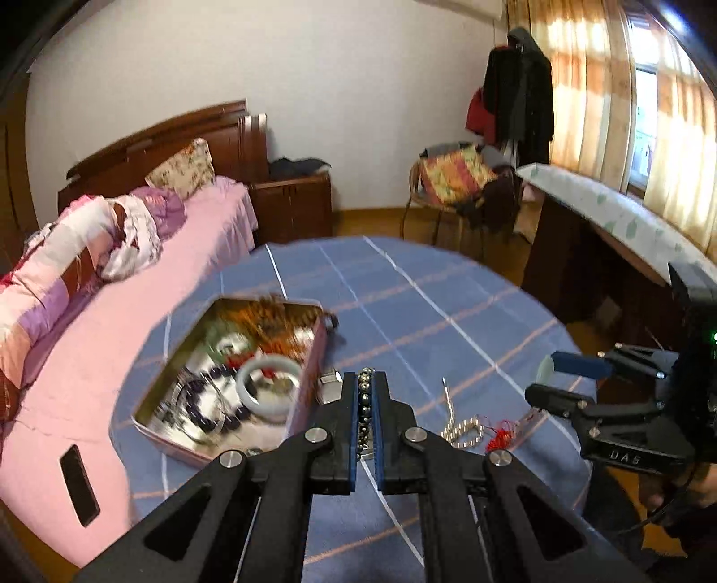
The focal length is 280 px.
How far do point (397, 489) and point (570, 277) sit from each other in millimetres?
1360

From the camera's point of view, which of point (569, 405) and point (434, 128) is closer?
point (569, 405)

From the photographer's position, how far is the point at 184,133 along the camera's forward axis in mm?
1319

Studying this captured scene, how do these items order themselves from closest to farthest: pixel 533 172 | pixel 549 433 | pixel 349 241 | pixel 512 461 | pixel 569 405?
pixel 512 461, pixel 569 405, pixel 549 433, pixel 349 241, pixel 533 172

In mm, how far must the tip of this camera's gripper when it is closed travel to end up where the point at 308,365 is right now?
128

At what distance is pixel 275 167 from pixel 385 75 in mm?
1125

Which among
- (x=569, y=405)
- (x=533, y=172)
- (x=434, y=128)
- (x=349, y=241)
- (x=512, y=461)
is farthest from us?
(x=434, y=128)

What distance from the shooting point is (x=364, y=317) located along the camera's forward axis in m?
0.36

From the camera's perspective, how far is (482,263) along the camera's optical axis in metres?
1.71

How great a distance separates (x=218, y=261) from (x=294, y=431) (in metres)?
0.92

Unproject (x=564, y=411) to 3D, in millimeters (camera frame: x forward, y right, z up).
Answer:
(135, 133, -67)

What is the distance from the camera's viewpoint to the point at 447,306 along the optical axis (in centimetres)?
37.9

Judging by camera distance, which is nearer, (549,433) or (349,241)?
(549,433)

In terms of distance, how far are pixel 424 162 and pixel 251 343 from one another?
5.245ft

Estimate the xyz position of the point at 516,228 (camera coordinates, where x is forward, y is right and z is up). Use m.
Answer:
(2.125, 1.398, 0.736)

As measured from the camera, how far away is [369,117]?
1.75m

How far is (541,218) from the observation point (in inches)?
42.33

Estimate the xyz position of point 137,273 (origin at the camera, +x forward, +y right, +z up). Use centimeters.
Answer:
(74.1, -79.9, 13.1)

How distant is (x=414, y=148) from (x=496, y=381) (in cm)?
224.3

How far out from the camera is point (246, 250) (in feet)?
4.26

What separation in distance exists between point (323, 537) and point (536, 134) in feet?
7.09

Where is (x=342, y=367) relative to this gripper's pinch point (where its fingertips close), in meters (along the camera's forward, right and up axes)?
(0.169, -0.021, -0.028)

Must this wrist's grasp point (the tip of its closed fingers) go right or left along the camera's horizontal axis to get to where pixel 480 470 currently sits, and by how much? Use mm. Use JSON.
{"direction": "right", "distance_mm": 34}

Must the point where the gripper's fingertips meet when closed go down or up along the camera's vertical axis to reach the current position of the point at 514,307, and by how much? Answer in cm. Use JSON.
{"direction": "up", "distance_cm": 3.8}

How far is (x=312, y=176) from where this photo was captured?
5.382 feet

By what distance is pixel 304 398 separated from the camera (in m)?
0.23

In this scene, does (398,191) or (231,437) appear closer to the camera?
(231,437)
